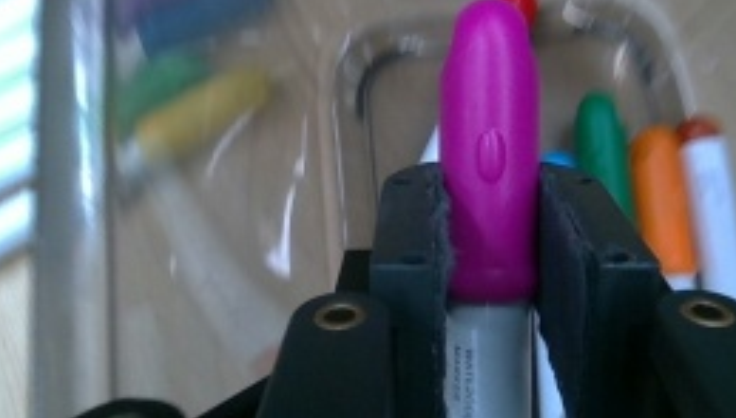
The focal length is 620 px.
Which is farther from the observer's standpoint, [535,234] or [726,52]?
[726,52]

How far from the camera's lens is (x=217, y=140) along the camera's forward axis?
21.9 centimetres

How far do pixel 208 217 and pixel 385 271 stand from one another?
14.8 centimetres

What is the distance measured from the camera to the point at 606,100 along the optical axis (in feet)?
0.612

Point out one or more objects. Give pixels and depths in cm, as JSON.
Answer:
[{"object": "magenta-capped marker", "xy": [490, 149], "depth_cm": 10.3}]

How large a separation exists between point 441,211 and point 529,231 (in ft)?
0.060

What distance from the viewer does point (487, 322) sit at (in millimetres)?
98

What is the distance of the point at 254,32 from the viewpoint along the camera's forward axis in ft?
0.735

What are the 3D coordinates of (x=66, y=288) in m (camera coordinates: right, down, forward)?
(-0.036, 0.009, 0.080)

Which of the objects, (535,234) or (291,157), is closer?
(535,234)

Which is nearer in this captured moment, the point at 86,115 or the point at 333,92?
the point at 86,115

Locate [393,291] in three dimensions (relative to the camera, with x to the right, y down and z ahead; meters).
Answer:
(0.003, 0.010, 0.077)

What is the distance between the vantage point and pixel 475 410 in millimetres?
97

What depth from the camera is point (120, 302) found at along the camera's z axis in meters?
0.213

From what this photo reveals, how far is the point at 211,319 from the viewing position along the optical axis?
209mm

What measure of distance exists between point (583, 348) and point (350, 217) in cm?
13.7

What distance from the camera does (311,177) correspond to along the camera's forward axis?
0.213 meters
